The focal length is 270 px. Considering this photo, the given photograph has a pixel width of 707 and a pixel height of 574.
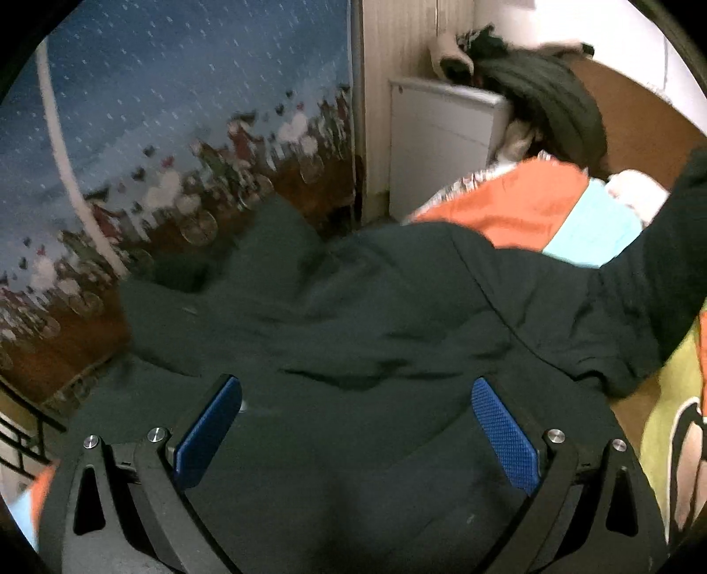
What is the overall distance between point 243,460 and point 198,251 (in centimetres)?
60.5

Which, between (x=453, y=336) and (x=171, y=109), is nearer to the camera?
(x=453, y=336)

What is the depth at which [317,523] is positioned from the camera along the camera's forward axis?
4.85 inches

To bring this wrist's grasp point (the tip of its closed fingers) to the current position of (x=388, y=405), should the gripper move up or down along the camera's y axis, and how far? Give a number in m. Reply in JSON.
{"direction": "down", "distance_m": 0.040}

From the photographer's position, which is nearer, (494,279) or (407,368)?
(407,368)

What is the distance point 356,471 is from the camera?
148 millimetres

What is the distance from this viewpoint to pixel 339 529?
0.399ft

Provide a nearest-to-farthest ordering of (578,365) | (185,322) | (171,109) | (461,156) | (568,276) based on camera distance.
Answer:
(578,365) < (185,322) < (568,276) < (171,109) < (461,156)

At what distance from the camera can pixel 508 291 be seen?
0.224 meters

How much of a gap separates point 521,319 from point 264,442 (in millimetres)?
227

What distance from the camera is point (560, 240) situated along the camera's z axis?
32.9 centimetres

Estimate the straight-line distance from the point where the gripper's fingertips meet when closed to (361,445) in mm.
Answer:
68

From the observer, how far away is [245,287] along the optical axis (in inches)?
8.46

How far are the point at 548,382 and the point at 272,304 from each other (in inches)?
8.87

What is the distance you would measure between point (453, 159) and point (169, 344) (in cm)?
86.1

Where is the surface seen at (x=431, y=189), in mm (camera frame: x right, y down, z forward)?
(265, -385, 884)

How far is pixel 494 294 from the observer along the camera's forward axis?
221 mm

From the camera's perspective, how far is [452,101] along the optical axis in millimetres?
606

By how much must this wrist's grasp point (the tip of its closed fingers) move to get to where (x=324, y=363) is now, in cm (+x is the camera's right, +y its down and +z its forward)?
(-2.3, 1.3, 6.5)

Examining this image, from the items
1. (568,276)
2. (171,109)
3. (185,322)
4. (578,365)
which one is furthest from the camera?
(171,109)

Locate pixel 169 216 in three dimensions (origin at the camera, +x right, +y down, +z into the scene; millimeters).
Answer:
(-419, -183, 482)

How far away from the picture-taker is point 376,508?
0.131m

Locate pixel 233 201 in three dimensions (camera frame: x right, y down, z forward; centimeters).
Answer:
(-30.4, -23.8, 59.4)

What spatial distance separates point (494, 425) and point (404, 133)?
0.985 meters

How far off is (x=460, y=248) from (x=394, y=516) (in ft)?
0.742

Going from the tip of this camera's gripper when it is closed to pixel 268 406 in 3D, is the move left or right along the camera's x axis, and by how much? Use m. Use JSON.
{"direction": "left", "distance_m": 0.063}

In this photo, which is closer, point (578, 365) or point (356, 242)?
point (578, 365)
